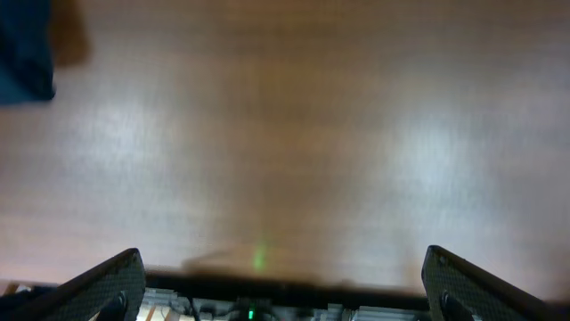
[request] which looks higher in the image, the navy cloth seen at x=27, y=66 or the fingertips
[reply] The navy cloth seen at x=27, y=66.
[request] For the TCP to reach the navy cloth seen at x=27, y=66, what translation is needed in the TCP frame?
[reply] Left: 15.2 centimeters, up: 4.8 centimeters, forward: 10.4 centimeters.
